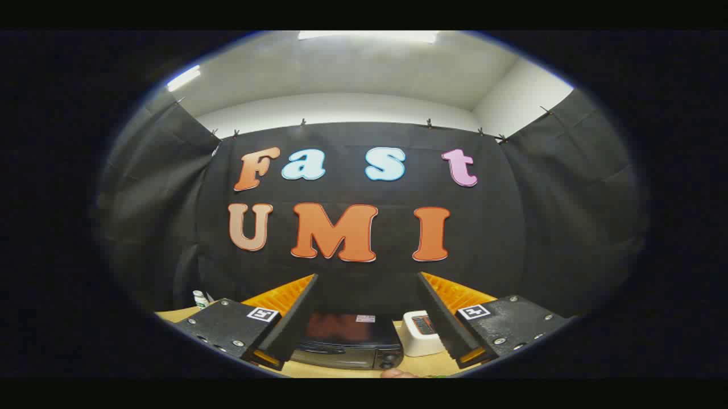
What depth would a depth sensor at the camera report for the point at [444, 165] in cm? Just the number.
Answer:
90.0
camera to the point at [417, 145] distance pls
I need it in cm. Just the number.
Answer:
93.0
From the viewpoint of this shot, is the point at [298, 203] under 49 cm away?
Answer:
no
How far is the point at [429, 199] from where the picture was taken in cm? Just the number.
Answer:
84.3
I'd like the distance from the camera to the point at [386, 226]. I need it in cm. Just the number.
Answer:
79.8
